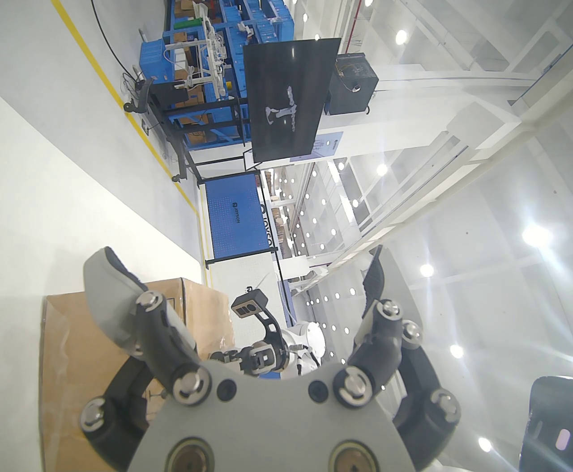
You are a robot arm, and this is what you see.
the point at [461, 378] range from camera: 3.85 metres
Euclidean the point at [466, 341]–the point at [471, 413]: 1.40 metres
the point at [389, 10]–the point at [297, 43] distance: 3.80 metres
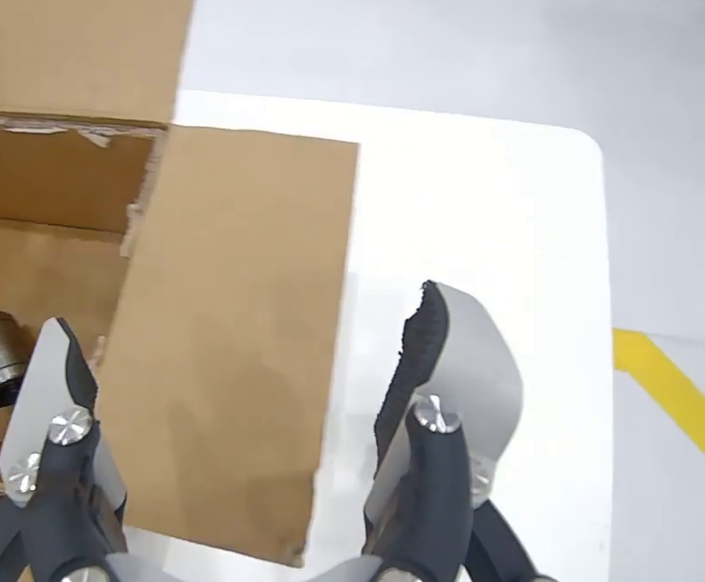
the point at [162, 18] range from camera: 0.26 metres
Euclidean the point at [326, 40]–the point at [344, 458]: 1.42 metres
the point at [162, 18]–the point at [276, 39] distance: 1.32 metres
